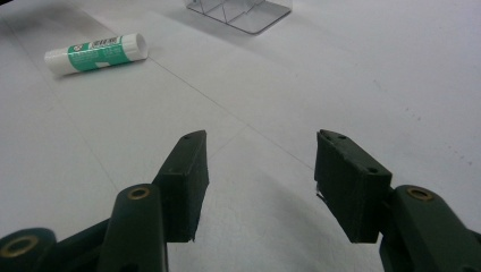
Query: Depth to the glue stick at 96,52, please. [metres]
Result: 0.24
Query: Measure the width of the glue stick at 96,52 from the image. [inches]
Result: 1
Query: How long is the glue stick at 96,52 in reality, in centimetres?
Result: 10
